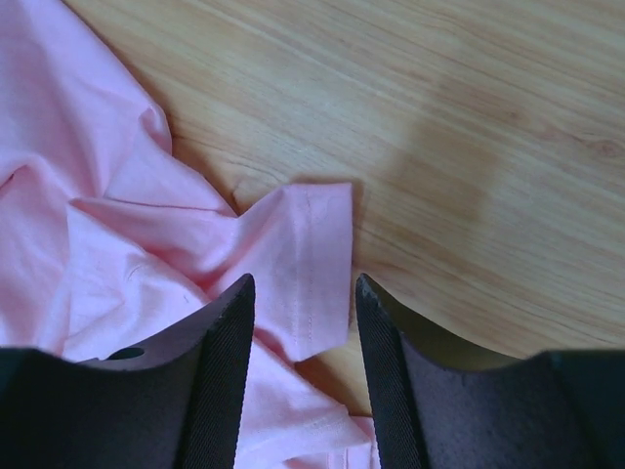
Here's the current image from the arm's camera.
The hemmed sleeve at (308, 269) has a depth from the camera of 15.7cm.
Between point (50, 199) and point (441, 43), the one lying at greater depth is point (50, 199).
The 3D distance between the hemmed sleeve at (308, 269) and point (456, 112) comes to 8.0cm.
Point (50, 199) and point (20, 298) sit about 6.6cm from each other.
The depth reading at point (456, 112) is 12.6cm.
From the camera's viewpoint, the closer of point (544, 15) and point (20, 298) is point (544, 15).
